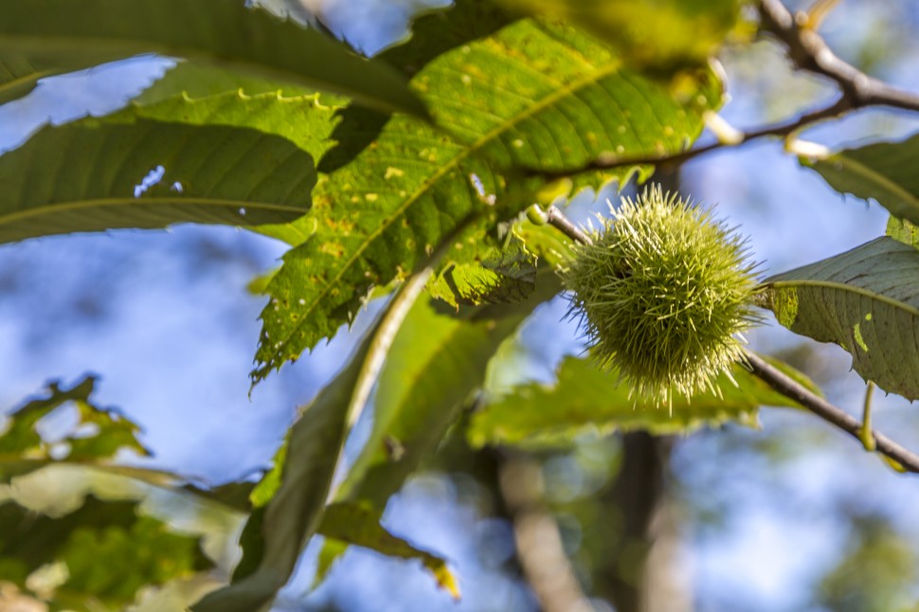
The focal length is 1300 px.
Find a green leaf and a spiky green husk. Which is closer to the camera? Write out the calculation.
Green leaf: pixel (464, 168), depth ≈ 34.7 cm
Spiky green husk: pixel (662, 296), depth ≈ 38.2 cm
Comparison: 34.7 < 38.2
Answer: green leaf
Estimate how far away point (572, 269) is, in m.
0.399
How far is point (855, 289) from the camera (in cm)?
33.8
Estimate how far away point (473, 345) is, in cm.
47.5
